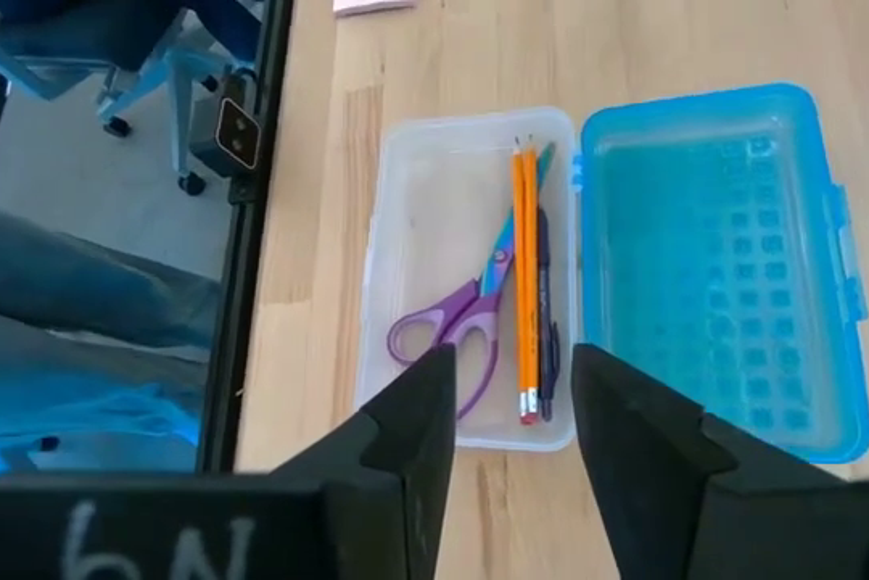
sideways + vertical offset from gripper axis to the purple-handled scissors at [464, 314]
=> left by 0.7 cm, then down by 8.2 cm
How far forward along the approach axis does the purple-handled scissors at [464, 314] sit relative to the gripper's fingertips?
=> ~22.3 cm
